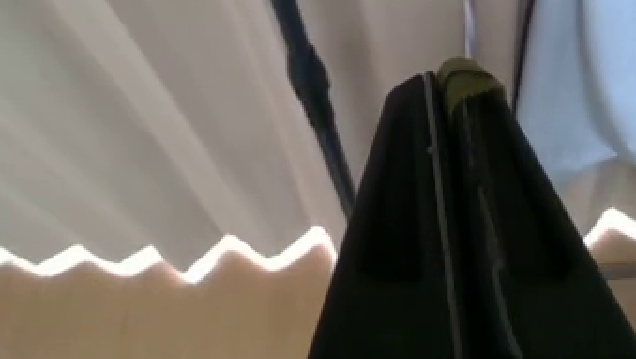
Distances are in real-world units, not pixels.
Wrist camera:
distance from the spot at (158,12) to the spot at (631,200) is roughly 36.1 inches
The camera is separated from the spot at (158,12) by 29.7 inches.
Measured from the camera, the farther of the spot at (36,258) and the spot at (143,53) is the spot at (36,258).
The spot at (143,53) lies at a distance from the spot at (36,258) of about 33.9 inches.
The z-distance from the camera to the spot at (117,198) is 47.3 inches.
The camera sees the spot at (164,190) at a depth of 47.7 inches.
